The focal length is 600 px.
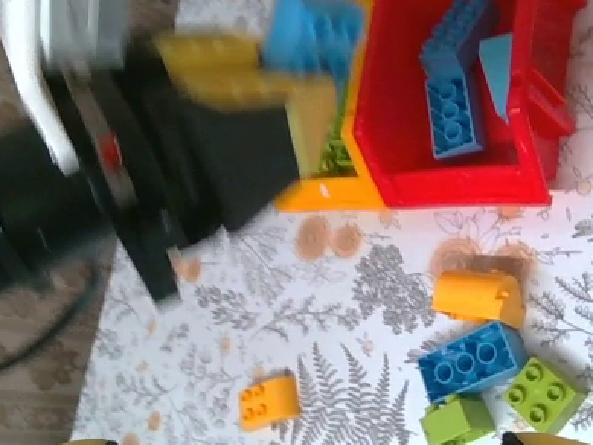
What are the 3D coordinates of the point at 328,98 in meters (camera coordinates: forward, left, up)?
(0.235, -0.013, 0.049)

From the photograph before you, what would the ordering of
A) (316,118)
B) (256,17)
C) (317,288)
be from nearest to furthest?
(316,118) < (317,288) < (256,17)

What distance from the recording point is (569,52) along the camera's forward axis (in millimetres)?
391

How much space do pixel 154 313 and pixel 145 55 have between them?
49.2cm

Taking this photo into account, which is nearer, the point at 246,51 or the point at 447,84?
the point at 246,51

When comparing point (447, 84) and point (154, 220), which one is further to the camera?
point (447, 84)

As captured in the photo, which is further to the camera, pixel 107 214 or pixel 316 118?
pixel 316 118

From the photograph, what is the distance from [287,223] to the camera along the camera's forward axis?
551mm

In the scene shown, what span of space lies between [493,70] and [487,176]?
0.072 meters

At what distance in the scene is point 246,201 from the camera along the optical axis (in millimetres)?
224

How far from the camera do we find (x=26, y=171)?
0.656 ft

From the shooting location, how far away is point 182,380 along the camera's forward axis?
1.993 feet

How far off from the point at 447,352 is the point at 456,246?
0.252 feet

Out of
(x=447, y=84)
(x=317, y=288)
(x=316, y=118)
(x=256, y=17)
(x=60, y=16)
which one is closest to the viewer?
(x=60, y=16)

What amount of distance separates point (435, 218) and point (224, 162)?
0.261 metres

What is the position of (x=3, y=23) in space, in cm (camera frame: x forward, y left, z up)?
(16.8, 8.2, 5.6)

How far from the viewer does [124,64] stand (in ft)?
0.717

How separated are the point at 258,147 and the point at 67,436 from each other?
0.740 metres

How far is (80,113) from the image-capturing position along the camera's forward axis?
18.9 cm

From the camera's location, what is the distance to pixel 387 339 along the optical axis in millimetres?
439

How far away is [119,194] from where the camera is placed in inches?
7.35

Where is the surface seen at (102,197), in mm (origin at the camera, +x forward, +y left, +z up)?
(185, 60, 8)

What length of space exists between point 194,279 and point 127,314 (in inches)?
5.38
